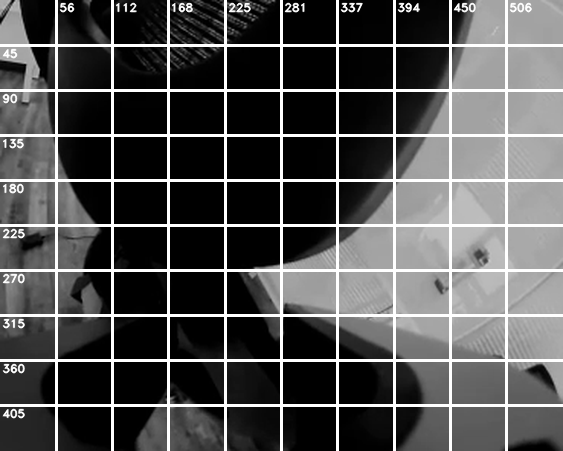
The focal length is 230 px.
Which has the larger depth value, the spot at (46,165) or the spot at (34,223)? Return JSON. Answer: {"value": "spot at (46,165)"}
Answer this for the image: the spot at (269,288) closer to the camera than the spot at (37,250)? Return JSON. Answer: {"value": false}
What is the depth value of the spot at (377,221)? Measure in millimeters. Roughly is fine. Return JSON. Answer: {"value_mm": 1147}
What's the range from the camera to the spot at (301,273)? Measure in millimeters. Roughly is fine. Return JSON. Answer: {"value_mm": 1395}
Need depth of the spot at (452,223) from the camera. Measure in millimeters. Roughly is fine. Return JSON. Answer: {"value_mm": 944}
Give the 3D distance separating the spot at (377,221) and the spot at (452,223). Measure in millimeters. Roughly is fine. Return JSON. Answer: {"value_mm": 347}
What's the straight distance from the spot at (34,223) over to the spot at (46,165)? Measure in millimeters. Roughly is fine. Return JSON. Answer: {"value_mm": 458}
